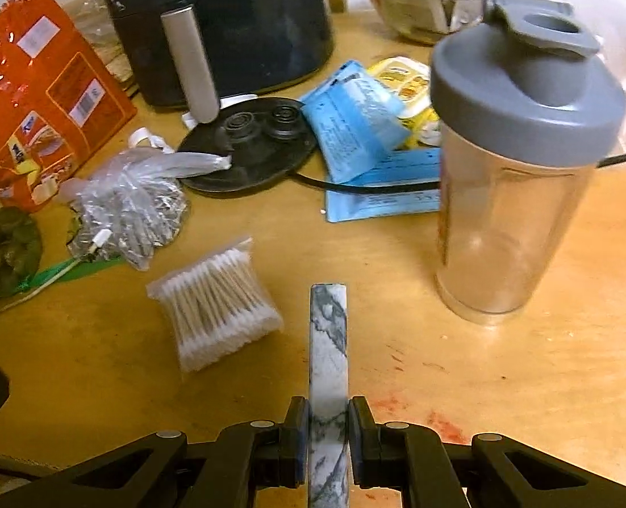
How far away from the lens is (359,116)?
0.350 meters

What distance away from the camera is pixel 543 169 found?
0.494ft

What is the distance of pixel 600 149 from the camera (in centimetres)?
13.7

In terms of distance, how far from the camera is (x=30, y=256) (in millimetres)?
373

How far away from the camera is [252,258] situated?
1.091ft

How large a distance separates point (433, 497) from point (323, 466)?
6.8cm

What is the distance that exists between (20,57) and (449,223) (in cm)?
44.7

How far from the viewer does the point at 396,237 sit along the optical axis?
1.056ft

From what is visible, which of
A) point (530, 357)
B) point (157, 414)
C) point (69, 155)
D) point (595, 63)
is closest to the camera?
point (595, 63)

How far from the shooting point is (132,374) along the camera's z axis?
28.8 cm

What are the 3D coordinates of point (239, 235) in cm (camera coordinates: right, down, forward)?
(-6.1, -1.6, 35.0)

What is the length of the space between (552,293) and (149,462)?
0.284 metres

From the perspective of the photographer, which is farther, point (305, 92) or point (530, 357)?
point (305, 92)

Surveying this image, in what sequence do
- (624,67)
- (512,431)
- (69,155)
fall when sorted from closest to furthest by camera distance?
(512,431) → (624,67) → (69,155)

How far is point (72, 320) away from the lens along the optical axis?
13.00 inches

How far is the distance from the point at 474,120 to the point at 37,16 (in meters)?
0.471

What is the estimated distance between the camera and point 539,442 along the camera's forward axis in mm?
211

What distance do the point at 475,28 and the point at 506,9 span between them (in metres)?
0.032

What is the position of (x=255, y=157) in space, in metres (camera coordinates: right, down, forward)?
(-0.052, -0.088, 0.379)

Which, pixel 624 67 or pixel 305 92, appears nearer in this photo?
pixel 624 67

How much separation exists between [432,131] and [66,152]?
1.314ft

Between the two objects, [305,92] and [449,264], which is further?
[305,92]

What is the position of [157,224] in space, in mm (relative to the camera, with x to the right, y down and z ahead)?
(-134, -28, 353)
